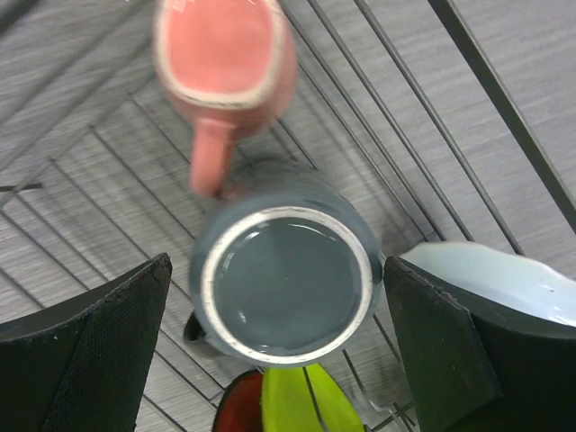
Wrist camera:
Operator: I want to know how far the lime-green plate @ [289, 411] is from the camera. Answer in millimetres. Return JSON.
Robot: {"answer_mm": 190}
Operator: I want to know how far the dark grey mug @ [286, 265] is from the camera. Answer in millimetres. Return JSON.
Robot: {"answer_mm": 144}
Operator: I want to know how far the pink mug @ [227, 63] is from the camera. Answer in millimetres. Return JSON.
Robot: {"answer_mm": 121}
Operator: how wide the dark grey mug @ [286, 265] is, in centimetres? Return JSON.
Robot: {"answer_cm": 7.8}
